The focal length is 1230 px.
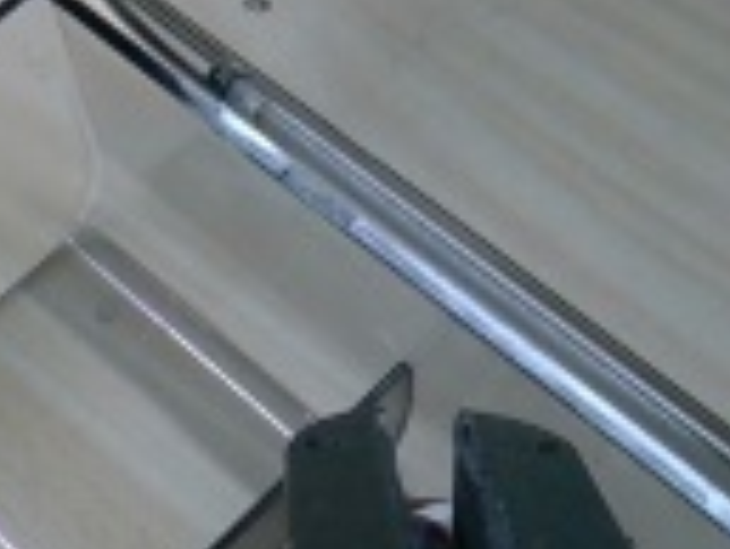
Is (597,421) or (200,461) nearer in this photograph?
(597,421)

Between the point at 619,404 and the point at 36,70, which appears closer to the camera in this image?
the point at 619,404

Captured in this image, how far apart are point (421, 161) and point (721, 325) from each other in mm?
51

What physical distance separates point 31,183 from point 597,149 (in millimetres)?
84

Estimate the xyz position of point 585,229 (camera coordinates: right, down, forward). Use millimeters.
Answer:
(32, -6, 184)

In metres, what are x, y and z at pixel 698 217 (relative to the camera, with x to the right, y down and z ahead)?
(0.049, -0.008, 0.185)

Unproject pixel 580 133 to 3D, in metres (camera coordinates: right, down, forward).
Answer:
(0.033, -0.021, 0.193)

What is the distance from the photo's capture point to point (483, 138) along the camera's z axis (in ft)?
0.633

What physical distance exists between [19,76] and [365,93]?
0.060 metres

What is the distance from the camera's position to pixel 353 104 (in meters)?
0.197

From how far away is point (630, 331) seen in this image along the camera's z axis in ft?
0.574

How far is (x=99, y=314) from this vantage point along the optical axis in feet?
0.583

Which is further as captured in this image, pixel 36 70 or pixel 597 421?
pixel 36 70

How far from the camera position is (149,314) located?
0.177 m

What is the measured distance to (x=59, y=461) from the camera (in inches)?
6.53

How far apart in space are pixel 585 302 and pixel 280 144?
0.060m

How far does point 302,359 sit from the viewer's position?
0.569 feet

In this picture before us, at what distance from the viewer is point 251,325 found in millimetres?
177

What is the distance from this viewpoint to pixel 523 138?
19.3 centimetres
